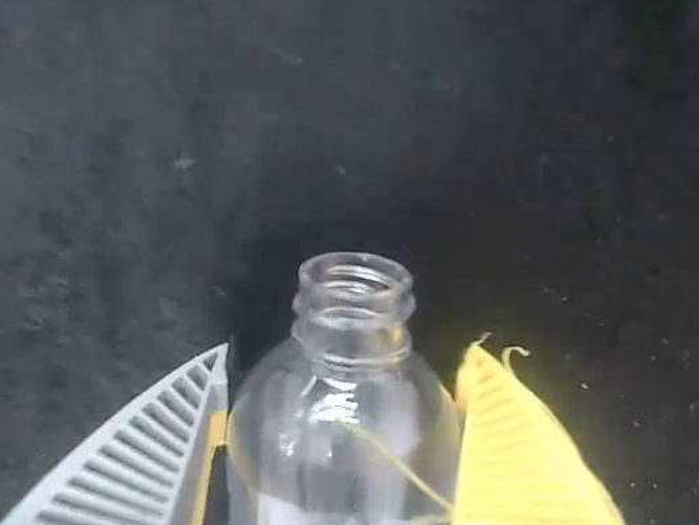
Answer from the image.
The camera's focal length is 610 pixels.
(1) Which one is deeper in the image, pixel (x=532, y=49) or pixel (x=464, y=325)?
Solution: pixel (x=464, y=325)
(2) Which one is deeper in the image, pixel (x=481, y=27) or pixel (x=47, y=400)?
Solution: pixel (x=47, y=400)
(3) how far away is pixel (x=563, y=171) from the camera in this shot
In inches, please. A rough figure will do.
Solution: 5
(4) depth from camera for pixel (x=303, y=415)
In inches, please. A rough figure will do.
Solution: 4
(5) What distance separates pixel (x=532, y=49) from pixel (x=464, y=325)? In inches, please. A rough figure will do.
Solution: 2
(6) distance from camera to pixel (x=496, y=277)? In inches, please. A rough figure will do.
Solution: 5
